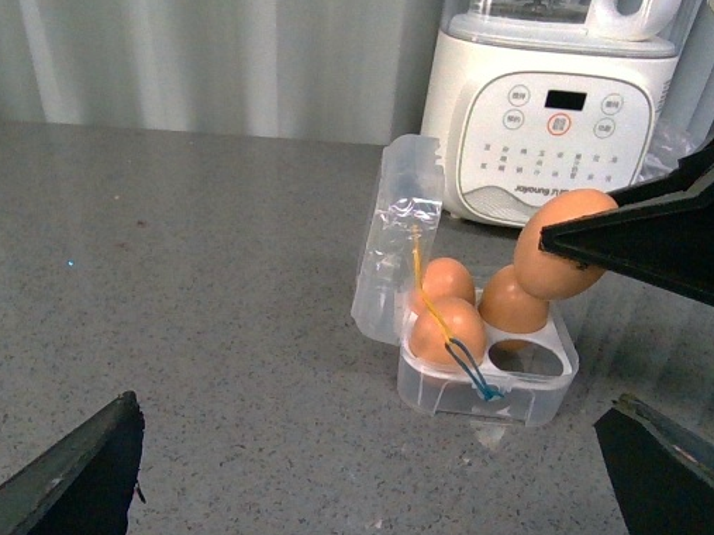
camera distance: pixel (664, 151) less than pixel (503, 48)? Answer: nope
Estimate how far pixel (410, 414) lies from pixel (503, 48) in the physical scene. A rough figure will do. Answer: 32 cm
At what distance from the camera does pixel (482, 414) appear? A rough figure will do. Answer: 32 cm
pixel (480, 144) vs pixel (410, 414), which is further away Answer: pixel (480, 144)
